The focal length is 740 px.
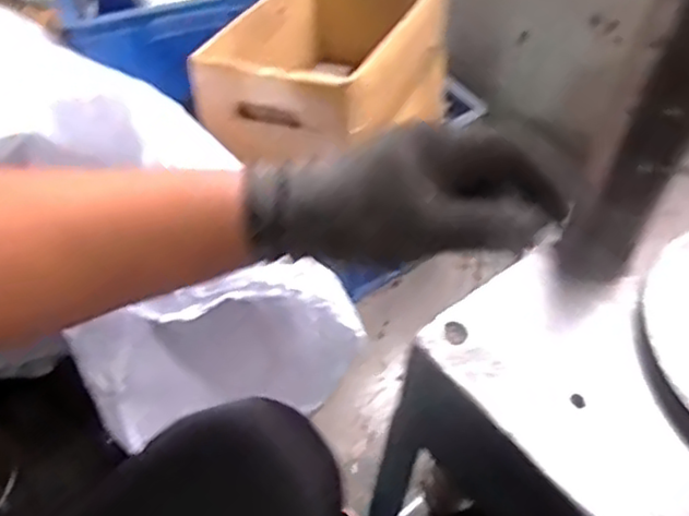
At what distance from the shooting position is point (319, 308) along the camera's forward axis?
0.729 m

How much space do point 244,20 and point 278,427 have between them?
0.520 metres

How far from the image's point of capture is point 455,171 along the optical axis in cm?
38.5

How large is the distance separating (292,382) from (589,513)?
39.0cm

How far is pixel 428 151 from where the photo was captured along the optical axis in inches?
14.93

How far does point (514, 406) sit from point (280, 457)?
185 millimetres

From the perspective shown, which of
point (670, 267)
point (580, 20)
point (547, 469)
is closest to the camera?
point (547, 469)

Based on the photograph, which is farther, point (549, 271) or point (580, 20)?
point (580, 20)

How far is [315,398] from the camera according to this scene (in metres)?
0.789

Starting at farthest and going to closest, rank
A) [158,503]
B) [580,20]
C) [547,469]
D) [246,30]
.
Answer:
[580,20] → [246,30] → [547,469] → [158,503]

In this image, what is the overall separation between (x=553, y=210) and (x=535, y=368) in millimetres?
221

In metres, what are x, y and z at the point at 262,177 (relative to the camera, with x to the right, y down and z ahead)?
(-0.043, -0.043, 0.385)

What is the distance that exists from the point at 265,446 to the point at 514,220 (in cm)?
22.9

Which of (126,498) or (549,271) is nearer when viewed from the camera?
(126,498)

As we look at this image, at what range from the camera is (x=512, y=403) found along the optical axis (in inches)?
22.55

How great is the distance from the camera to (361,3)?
97.6 centimetres

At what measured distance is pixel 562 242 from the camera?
66.5 cm

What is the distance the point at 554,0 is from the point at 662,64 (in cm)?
80.9

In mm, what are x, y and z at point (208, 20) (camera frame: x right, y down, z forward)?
(-173, -302, 912)

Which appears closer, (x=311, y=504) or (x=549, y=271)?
(x=311, y=504)

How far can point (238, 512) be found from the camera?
0.480 metres

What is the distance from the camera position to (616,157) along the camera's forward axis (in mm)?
561

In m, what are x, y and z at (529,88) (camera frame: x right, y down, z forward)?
(0.355, -0.329, 1.427)
